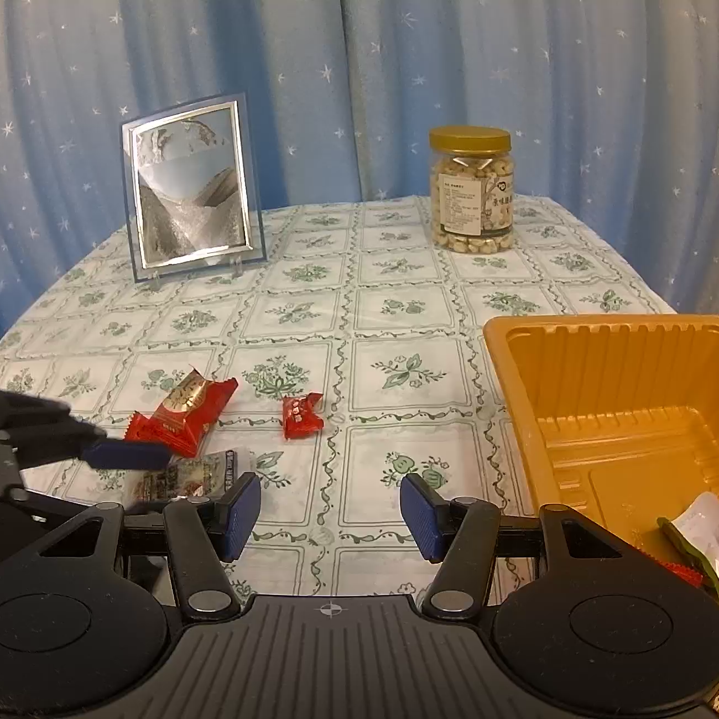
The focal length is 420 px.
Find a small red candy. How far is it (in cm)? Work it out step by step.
Position in the image: (302, 420)
Opposite edges: (301, 397), (303, 436)
Size in the image = √((303 − 301)² + (436 − 397)²) = 39 px
Actual size ≈ 2.5 cm
Depth = focal length × actual size / size in the image = 420 × 2.5 / 39 = 26.9 cm
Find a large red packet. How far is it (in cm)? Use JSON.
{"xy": [194, 405], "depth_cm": 26.8}
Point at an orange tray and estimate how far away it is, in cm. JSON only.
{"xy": [634, 413], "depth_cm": 23.2}
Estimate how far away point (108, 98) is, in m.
0.545
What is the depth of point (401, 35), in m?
0.488
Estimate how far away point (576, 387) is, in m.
0.231
